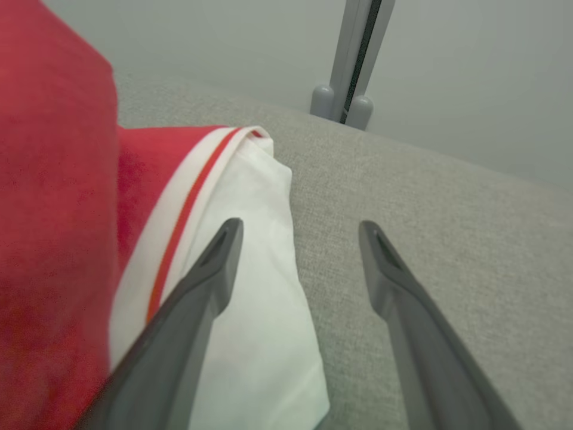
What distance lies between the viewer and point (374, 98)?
48.2 centimetres

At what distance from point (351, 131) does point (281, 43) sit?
300 mm

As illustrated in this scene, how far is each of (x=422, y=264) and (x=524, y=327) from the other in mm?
60

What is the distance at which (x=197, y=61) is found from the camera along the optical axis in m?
0.549

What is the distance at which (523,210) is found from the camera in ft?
0.670

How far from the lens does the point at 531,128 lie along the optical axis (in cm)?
41.9

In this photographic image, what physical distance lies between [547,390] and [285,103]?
0.528 m

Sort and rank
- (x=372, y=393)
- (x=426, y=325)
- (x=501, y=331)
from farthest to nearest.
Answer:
(x=501, y=331) > (x=372, y=393) > (x=426, y=325)

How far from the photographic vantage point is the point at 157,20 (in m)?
0.516

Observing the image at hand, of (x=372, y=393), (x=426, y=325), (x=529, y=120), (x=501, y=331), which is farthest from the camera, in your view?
(x=529, y=120)

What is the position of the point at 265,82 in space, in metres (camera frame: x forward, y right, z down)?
(0.532, -0.037, -0.241)

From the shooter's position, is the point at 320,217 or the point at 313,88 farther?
the point at 313,88

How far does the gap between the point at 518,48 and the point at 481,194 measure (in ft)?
0.979

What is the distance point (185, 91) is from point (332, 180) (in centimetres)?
16.2

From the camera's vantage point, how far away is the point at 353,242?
16.6 centimetres

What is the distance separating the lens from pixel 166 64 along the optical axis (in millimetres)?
578

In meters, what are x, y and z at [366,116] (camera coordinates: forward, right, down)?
(0.503, 0.140, -0.174)

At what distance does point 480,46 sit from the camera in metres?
0.372

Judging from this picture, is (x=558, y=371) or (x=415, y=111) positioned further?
(x=415, y=111)

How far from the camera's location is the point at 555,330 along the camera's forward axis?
0.144 meters

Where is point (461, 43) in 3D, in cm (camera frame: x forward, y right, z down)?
(37.9, 24.1, -23.6)

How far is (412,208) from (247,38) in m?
0.438

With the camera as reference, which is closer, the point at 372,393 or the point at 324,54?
the point at 372,393
